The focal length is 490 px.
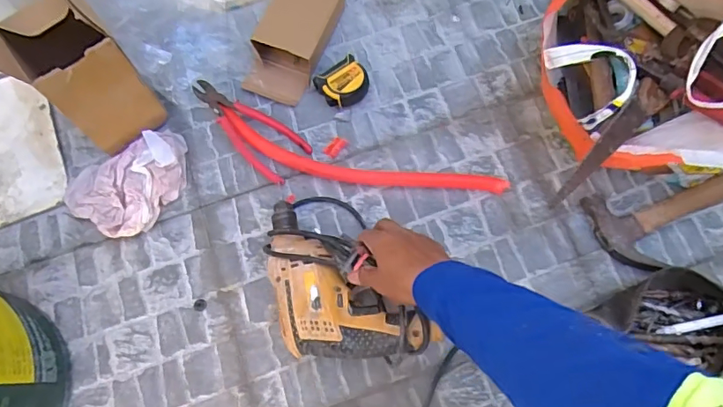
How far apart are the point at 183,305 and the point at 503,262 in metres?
0.417

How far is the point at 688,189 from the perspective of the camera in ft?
2.125

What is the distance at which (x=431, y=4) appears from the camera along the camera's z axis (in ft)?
2.539

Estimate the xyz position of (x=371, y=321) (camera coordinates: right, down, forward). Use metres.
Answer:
(0.011, 0.128, 0.534)

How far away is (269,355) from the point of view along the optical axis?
61.3 cm

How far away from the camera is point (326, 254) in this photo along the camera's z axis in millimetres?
582

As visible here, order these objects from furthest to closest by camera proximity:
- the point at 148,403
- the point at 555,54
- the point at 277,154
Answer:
the point at 277,154 > the point at 148,403 > the point at 555,54

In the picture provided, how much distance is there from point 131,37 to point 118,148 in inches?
6.31

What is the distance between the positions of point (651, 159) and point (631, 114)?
0.257 feet

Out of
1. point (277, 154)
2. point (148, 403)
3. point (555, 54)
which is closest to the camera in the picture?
point (555, 54)

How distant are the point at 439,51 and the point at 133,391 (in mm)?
625

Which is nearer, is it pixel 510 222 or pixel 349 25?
pixel 510 222

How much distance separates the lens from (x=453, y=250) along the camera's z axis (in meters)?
0.651

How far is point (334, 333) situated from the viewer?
533 millimetres

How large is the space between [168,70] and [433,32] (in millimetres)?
402

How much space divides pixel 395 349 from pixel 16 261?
0.523 meters

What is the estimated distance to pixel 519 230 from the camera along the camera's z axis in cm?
66.0

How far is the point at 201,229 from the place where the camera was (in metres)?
0.668

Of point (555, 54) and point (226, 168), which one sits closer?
point (555, 54)

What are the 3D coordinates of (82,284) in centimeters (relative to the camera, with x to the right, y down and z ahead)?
(-36.5, 10.6, 64.6)

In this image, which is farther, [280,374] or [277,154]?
[277,154]

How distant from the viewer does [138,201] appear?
2.120 feet

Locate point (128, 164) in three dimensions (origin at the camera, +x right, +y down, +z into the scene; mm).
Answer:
(-311, -52, 659)
